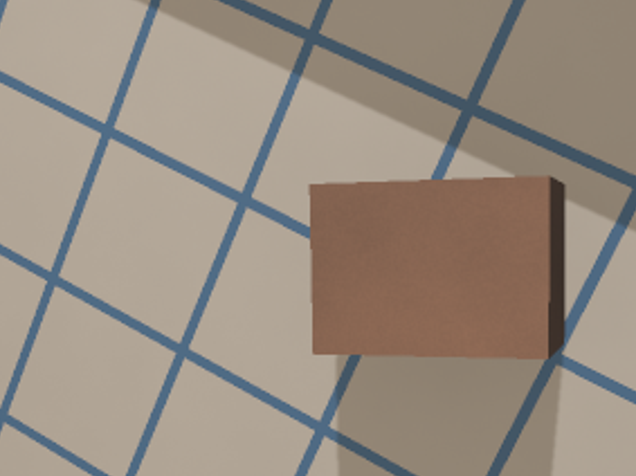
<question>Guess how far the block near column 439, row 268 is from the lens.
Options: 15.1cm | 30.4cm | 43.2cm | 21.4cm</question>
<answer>21.4cm</answer>
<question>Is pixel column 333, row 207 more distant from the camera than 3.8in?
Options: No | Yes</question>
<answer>Yes</answer>
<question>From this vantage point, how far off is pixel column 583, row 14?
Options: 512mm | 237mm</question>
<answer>237mm</answer>
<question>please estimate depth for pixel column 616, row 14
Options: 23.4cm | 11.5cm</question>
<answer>23.4cm</answer>
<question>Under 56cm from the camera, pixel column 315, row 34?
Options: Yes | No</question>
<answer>Yes</answer>
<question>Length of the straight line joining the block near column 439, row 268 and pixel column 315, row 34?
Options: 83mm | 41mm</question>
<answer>83mm</answer>
